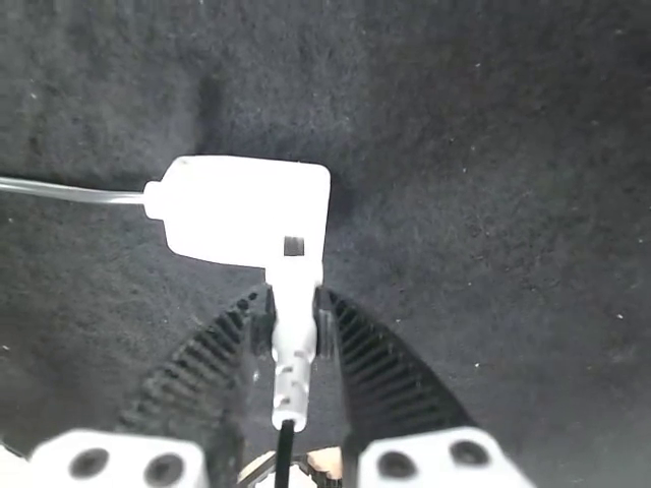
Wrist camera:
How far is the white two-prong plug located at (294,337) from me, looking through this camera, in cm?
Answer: 12.0 cm, roughly.
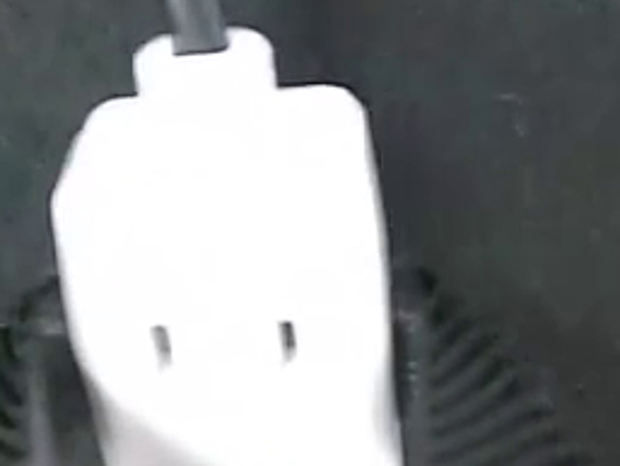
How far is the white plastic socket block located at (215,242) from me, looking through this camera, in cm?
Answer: 10.4 cm, roughly.
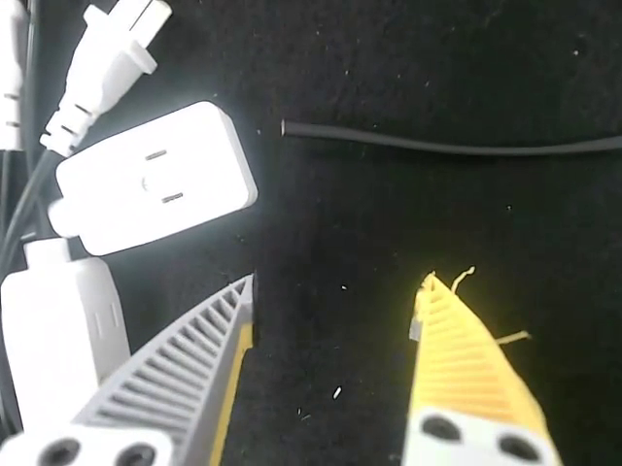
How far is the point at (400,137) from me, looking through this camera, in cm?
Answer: 14.3 cm, roughly.
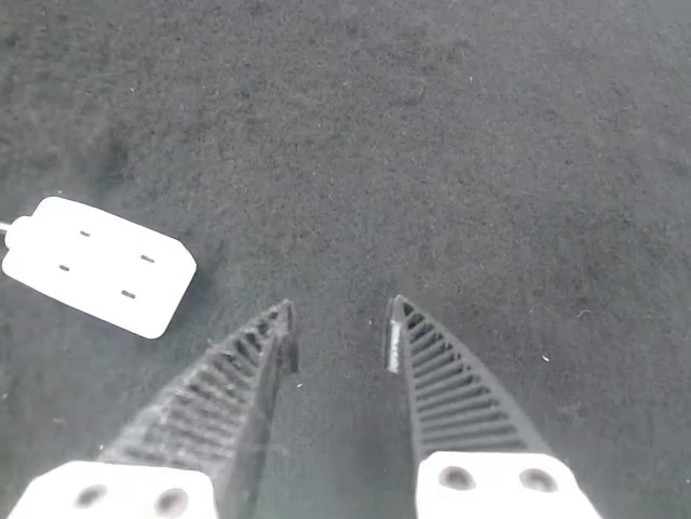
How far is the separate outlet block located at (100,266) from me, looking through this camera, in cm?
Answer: 15.3 cm, roughly.
